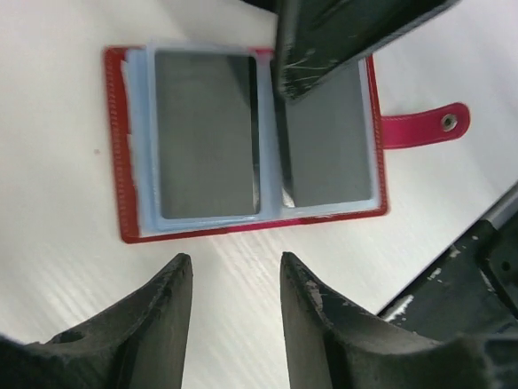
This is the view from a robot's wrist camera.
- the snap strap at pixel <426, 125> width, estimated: 21 millimeters
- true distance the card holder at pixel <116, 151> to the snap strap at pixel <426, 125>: 190 millimeters
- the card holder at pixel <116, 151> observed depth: 200 millimeters
